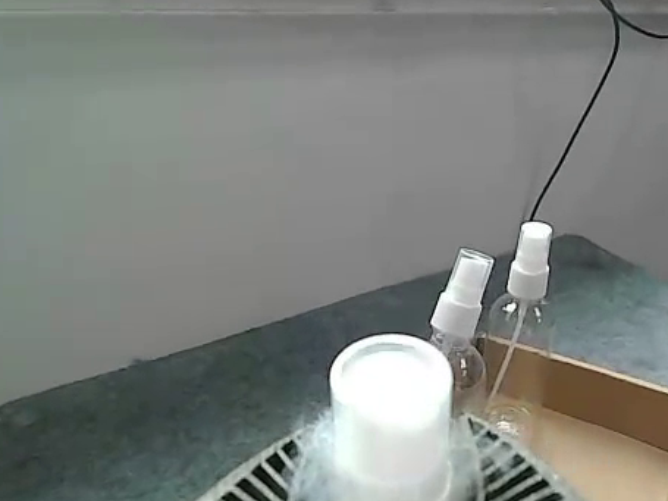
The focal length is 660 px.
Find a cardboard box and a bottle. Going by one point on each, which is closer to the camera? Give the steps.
Cardboard box: pixel (621, 435), depth ~ 44.2 cm
Bottle: pixel (517, 321), depth ~ 39.9 cm
Depths: 39.9 < 44.2
Closer: bottle
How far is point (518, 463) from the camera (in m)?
0.111
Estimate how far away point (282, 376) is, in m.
0.493
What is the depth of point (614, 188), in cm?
78.0
